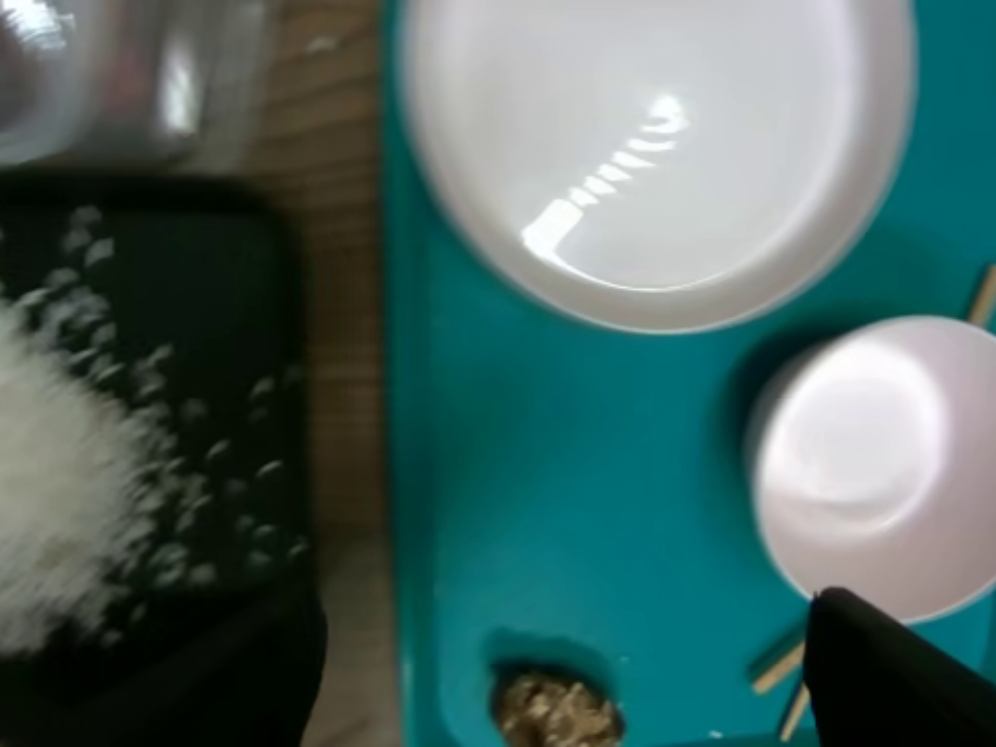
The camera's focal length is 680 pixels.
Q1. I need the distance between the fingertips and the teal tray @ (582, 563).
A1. 20.1cm

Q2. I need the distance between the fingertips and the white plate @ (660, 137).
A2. 20.8cm

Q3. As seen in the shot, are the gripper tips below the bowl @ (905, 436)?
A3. yes

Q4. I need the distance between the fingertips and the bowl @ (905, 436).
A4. 25.3cm

